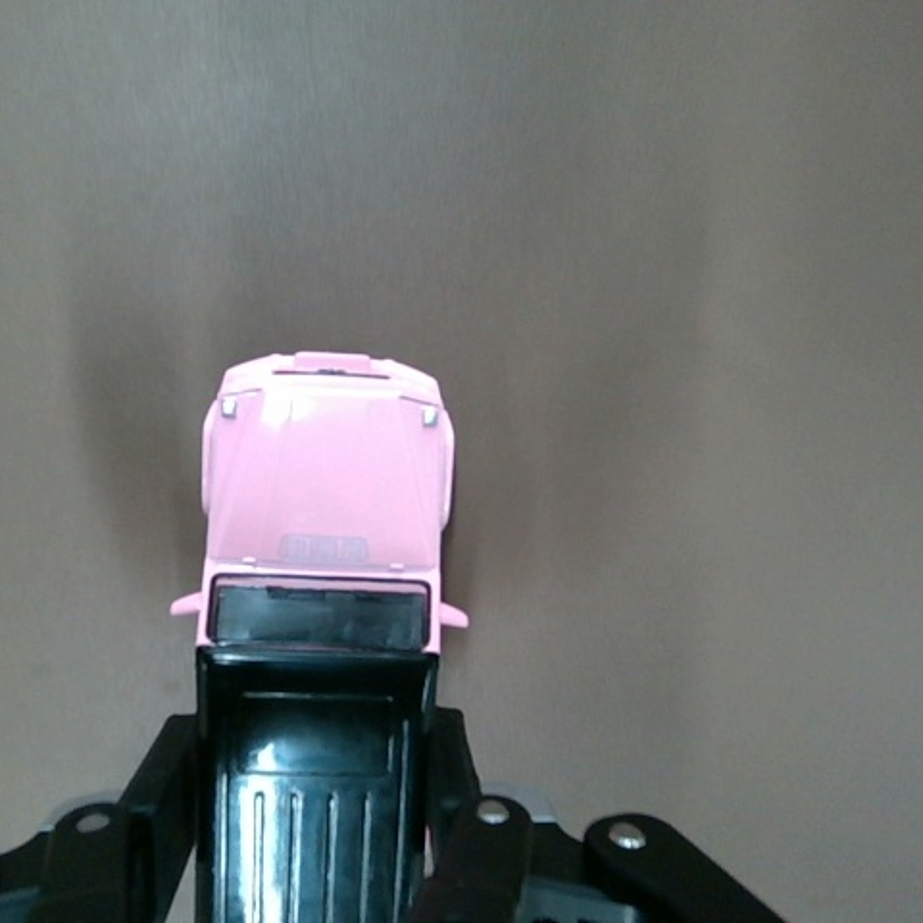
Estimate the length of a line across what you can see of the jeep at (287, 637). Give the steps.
Physical span ≈ 4.3 cm
Edge pixels: (197, 637), (441, 637)
Span in pixels = 441 − 197 = 244 px
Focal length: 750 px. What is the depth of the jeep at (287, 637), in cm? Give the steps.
Distance from the camera = focal length × physical span / span in pixels = 750 × 4.3 / 244 = 13.2 cm
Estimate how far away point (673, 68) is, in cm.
15.8
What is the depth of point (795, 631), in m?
0.178
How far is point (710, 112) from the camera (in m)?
0.159
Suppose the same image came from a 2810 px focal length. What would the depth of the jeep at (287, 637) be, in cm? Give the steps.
Distance from the camera = focal length × physical span / span in pixels = 2810 × 4.3 / 244 = 49.5 cm
